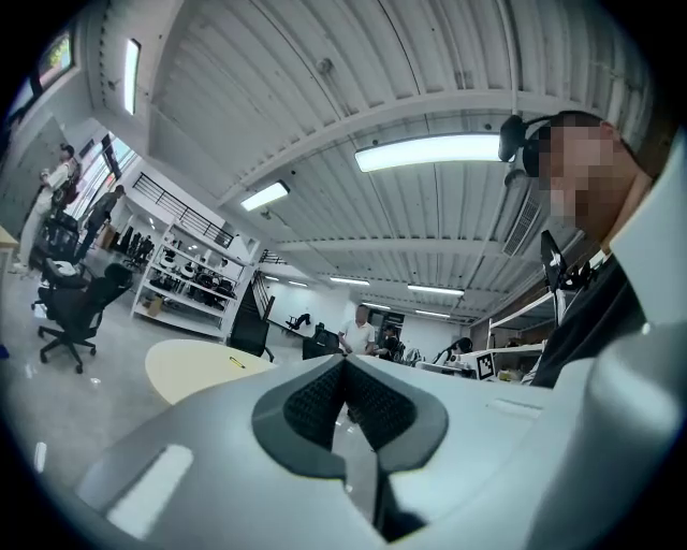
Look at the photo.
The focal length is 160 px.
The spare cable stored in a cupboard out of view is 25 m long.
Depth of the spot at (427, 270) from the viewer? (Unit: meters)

~3.32 m

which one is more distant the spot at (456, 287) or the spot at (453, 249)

the spot at (456, 287)

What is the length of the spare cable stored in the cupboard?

25 m

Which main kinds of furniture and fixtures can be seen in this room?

Office chairs, shelves, tables and ceiling lights

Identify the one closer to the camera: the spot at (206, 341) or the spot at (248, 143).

the spot at (248, 143)

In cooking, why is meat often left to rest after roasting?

Resting lets the meat retain more of its juices when it is cut.

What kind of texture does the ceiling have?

The ceiling has a ribbed, corrugated texture with parallel ridges.

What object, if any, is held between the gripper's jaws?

Nothing

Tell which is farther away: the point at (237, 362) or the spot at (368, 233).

the spot at (368, 233)

